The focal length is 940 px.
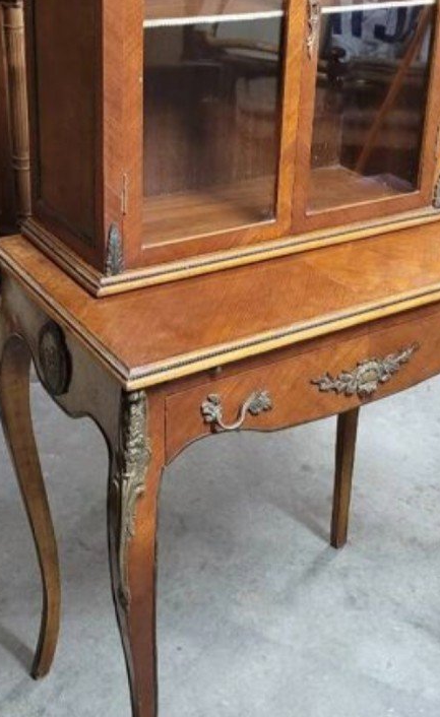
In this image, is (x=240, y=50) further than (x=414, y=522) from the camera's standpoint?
No

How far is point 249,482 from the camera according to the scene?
2.15m

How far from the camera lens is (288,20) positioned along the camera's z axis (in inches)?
45.6

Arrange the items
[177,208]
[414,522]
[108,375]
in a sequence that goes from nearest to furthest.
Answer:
[108,375], [177,208], [414,522]

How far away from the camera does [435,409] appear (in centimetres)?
244

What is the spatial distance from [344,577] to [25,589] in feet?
2.00

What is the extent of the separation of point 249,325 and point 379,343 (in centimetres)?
22

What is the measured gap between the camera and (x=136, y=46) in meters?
1.07

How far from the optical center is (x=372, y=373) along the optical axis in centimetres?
126

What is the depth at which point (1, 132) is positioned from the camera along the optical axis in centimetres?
285

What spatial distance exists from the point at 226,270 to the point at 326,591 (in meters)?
0.84

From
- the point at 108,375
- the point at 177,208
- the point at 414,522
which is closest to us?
the point at 108,375

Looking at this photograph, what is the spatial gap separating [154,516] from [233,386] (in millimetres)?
176

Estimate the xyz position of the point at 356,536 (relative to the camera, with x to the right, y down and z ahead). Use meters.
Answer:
(0.28, 0.37, 1.99)

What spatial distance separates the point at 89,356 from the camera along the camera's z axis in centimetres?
112

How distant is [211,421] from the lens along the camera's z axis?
3.74 ft

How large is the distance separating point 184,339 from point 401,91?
22.5 inches

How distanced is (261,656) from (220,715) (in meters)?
0.14

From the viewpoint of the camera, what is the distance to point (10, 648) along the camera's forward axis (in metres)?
1.72

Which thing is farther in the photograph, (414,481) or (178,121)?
(414,481)

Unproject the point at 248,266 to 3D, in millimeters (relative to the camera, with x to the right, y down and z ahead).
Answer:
(38, -124, 1265)

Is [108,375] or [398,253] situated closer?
[108,375]

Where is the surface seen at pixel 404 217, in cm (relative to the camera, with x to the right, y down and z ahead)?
(28, -21, 141)
